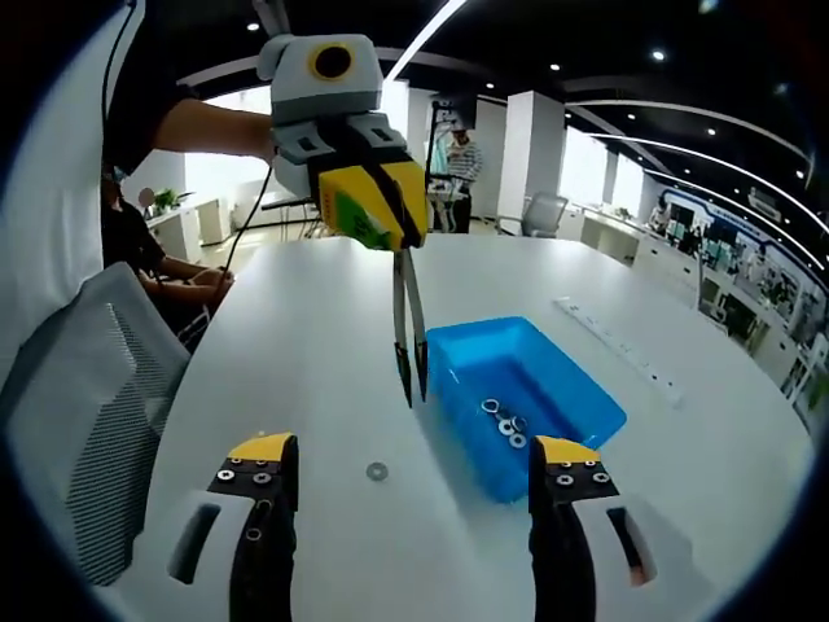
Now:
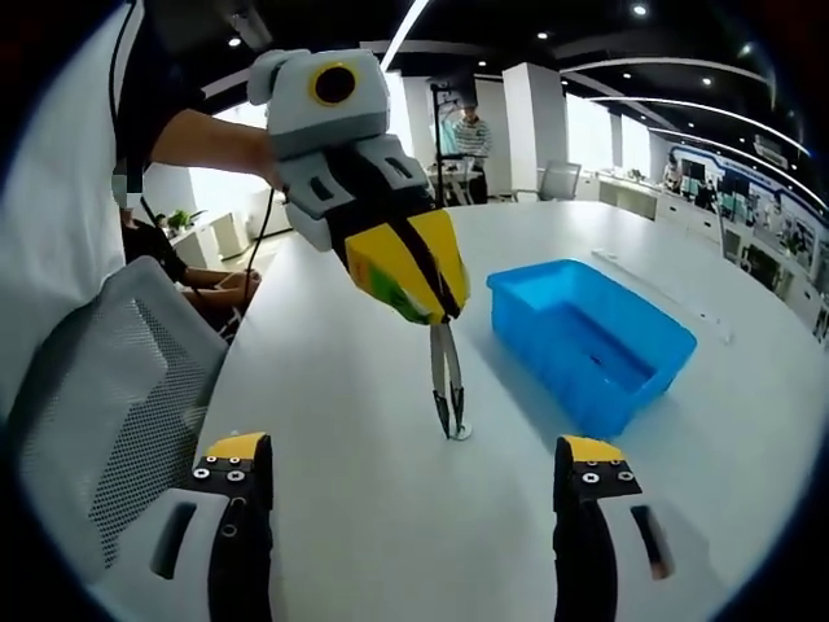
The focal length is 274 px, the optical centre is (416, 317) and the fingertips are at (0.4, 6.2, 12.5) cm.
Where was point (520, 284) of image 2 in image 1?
[458, 340]
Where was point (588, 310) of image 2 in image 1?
[529, 368]
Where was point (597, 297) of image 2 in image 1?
[539, 358]
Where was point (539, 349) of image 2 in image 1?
[461, 410]
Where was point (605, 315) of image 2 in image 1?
[544, 376]
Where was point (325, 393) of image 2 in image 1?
[273, 409]
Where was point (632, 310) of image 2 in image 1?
[569, 376]
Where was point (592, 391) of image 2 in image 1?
[498, 462]
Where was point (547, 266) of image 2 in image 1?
[492, 323]
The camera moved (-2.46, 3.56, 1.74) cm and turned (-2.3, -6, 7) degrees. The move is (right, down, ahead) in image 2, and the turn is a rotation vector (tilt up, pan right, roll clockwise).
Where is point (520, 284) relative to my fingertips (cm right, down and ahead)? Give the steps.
Same point in image 1: (458, 340)
Lens distortion: small
Corrected for the turn = (458, 340) rotated by (2.3, 6, -7) degrees = (490, 322)
Parallax in y = 322 - 284 = 38 px
Pixels from centre = 322 - 317 = 5 px
Depth = (focal length × move down - pixels from centre × move ahead) / parallax = (274 × 3.56 - 5 × 1.74) / 38 = (975.44 - 8.7) / 38 = 966.74 / 38 = 25.4 cm
Right of the camera ≈ 10.2 cm
Down from the camera ≈ -3.2 cm
From the fingertips = (right, down, depth) - fingertips = (10.2, -3.2, 25.4) - (0.4, 6.2, 12.5) = (9.8, -9.4, 12.9) cm
Between the fingers? no
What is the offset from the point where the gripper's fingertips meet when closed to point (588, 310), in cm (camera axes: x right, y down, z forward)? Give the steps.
Same point in image 1: (529, 368)
Lens distortion: too large to triangulate
Estimated depth ≈ 24.8 cm
Right of the camera ≈ 18.2 cm
Down from the camera ≈ -0.7 cm
From the fingertips = (right, down, depth) - fingertips = (18.2, -0.7, 24.8) - (0.4, 6.2, 12.5) = (17.8, -6.9, 12.3) cm
Between the fingers? no
